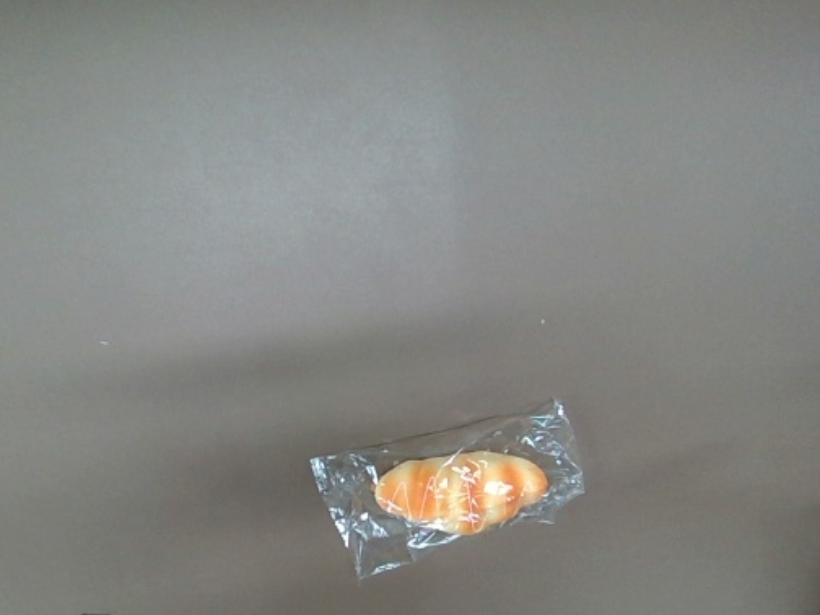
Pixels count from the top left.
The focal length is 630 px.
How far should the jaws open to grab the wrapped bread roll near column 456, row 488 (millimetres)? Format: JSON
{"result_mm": 60}

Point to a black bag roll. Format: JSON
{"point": null}

